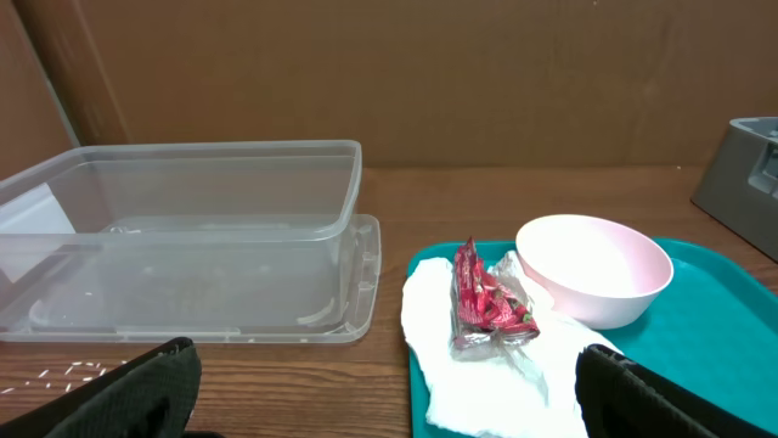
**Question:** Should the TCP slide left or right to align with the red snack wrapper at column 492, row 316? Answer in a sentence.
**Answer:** Relative to the end effector, the red snack wrapper at column 492, row 316 falls on the right.

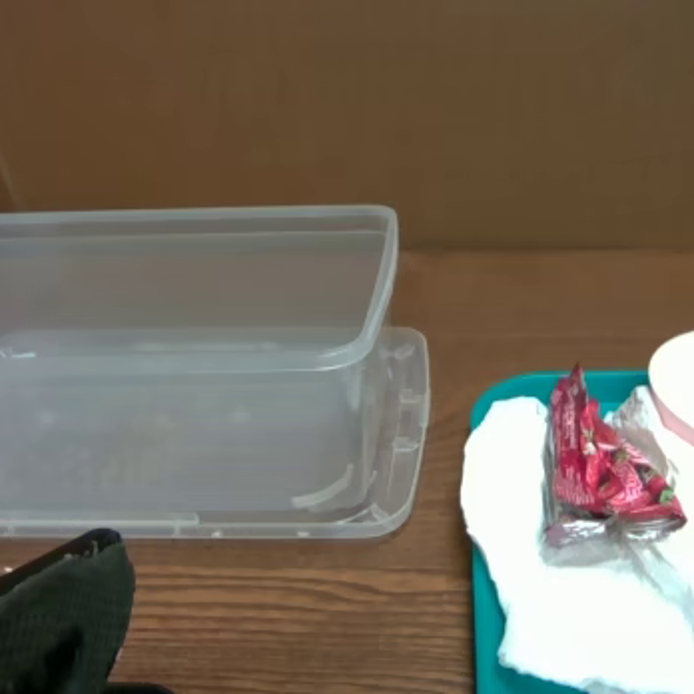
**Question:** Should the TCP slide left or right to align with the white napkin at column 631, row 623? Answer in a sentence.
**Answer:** Relative to the end effector, the white napkin at column 631, row 623 falls on the right.

